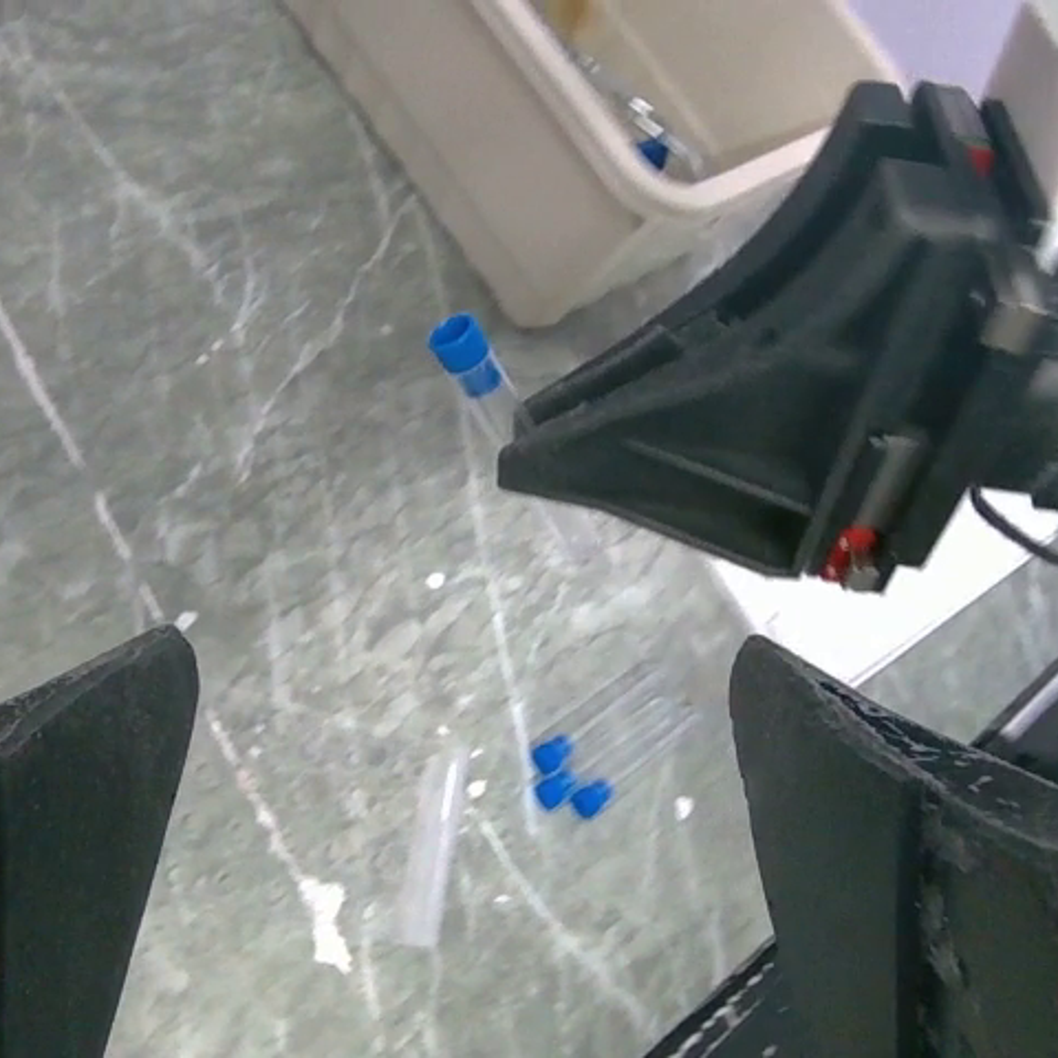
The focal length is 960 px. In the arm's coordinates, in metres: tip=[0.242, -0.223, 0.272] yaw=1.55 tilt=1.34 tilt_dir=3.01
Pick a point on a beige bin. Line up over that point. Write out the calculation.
Beige bin: at (560, 210)
Spot straight below the gripper: (188, 831)
Error right in the image ≈ 0.111 m
Error up in the image ≈ 0.267 m
Image right, in the arm's axes = (cos(yaw), sin(yaw)) = (cos(1.55), sin(1.55)) = (0.021, 1.000)
Image up, in the arm's axes = (-sin(yaw), cos(yaw)) = (-1.000, 0.021)
Move = error right · image right + error up · image up = 0.111 · (0.021, 1.000) + 0.267 · (-1.000, 0.021) = (-0.265, 0.117) m
Goal = tip + move = (0.242, -0.223) + (-0.265, 0.117) = (-0.023, -0.106) m
Length of the move = √((-0.265)² + 0.117²) = 0.290 m
Lined up already (within 0.02 m)? 0.290 ≥ 0.02, so no
